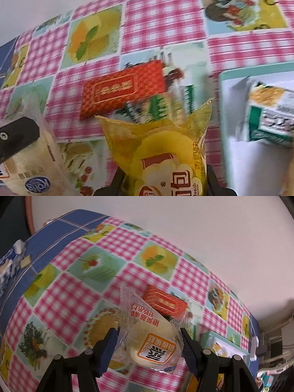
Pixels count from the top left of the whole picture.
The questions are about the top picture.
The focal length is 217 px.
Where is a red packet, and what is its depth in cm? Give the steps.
Position in the image: (124, 89)
Opposite edges: (81, 102), (164, 76)
Size in the image = sqrt((164 - 81)^2 + (102 - 76)^2) = 87 px
Physical size: about 11.2 cm
Depth = focal length * physical size / size in the image = 217 * 11.2 / 87 = 27.9 cm
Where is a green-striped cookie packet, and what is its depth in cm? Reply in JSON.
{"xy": [159, 108], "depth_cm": 21.9}
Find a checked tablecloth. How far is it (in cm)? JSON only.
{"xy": [166, 17], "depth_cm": 30.6}
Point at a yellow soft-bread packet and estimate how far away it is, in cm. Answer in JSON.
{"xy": [166, 192], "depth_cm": 8.5}
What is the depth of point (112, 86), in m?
0.26
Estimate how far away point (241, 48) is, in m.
0.25
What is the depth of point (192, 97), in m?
0.23
